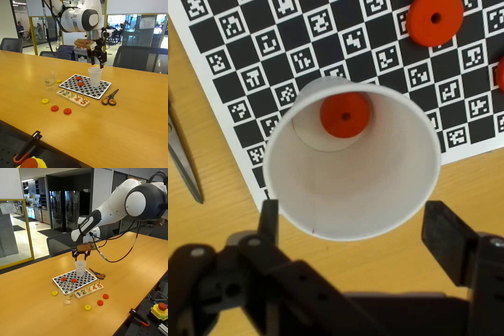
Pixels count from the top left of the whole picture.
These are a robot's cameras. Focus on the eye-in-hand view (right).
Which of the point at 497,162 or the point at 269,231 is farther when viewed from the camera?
the point at 497,162

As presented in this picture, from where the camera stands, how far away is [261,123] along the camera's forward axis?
272mm

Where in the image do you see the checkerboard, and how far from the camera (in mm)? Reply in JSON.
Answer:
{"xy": [231, 84], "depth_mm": 256}

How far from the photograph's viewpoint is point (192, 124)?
27.8cm

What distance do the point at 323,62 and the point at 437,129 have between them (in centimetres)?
10.9

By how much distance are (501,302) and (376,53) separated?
0.208 m

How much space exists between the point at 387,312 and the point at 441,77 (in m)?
0.221

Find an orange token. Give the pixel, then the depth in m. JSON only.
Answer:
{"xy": [334, 122], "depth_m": 0.262}

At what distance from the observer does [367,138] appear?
0.267m

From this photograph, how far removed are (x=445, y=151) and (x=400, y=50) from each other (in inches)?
3.70

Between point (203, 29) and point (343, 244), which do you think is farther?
point (343, 244)

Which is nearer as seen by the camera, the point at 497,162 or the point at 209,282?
the point at 209,282

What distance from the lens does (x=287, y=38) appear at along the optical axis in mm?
248

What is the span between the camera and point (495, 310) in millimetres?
86

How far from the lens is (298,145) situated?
0.263 metres

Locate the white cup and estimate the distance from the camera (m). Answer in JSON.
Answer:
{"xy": [358, 187], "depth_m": 0.230}

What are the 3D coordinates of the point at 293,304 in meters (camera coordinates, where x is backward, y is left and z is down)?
(-0.085, 0.011, 0.034)

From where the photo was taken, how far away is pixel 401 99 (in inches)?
6.73

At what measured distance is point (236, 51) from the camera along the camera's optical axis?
246mm

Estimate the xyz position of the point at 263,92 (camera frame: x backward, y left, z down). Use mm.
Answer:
(-262, 56, -59)
